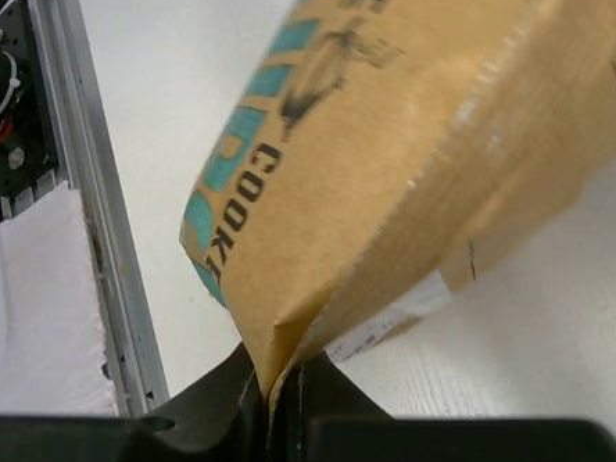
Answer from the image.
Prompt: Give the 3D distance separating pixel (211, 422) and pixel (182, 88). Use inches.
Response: about 14.8 inches

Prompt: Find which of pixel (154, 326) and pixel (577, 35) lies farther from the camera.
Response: pixel (154, 326)

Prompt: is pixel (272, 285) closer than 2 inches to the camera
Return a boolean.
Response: false

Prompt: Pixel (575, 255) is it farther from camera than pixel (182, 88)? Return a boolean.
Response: false

